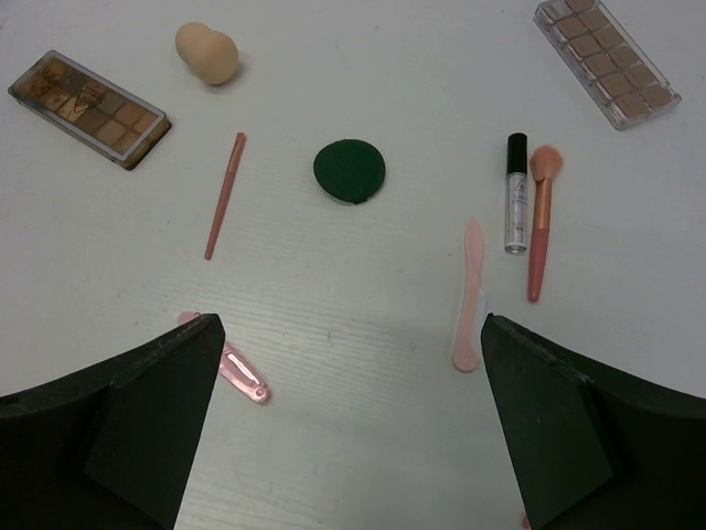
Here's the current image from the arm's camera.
Compute the lateral displacement of the thin pencil from the center of the fingertips. Roughly is fine. Reply in plain English.
Answer: 91 mm to the left, more or less.
Compute the lateral displacement of the pink brush from the center of the fingertips. Roughly is fine. Reply in plain English.
Answer: 130 mm to the right, more or less.
Compute the lateral displacement of the sponge from the center of the fingertips. Roughly is fine. Reply in plain English.
Answer: 108 mm to the left, more or less.
Compute the lateral displacement of the brown palette from the center of the fingertips. Roughly is fine. Reply in plain English.
Answer: 207 mm to the left, more or less.
Compute the lateral displacement of the black cap from the center of the fingertips. Roughly is fine. Reply in plain English.
Answer: 118 mm to the right, more or less.
Compute the lateral displacement of the pale pink stick from the center of the fingertips. Roughly is fine. Reply in plain English.
Answer: 79 mm to the right, more or less.
How far left or right of the fingertips is the pink clip? Roughly is fine. Reply in plain English.
Answer: For the pink clip: 70 mm to the left.
